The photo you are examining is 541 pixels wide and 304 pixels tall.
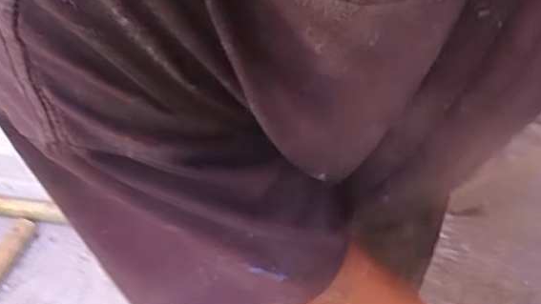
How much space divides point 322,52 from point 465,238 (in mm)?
1382

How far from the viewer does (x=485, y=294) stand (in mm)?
1379

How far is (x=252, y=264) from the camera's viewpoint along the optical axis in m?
0.30

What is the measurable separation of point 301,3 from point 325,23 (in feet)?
0.04

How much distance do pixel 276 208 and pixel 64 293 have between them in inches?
49.07

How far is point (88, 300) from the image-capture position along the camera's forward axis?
1384 millimetres

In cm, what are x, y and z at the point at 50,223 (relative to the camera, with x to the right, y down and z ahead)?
(-57.3, 18.6, 153.6)

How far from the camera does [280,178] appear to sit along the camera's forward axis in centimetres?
28.1

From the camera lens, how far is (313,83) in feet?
0.81

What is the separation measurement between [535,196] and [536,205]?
0.03 m

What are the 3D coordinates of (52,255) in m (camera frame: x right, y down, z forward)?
(-0.535, 0.255, 1.447)

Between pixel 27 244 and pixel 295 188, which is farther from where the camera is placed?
pixel 27 244

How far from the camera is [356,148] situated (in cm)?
27.5

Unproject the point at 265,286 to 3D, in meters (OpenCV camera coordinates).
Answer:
(-0.003, 0.070, 0.317)

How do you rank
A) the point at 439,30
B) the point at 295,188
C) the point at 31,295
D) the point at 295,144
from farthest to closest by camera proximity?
the point at 31,295
the point at 295,188
the point at 295,144
the point at 439,30

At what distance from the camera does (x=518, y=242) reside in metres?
1.49

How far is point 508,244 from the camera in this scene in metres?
1.49

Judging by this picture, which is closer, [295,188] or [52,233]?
[295,188]

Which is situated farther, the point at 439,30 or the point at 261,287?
the point at 261,287

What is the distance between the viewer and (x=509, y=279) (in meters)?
1.41

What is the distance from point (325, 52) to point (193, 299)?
0.17 m

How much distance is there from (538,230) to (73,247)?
1.14 metres

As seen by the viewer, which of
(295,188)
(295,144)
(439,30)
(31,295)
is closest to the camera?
(439,30)
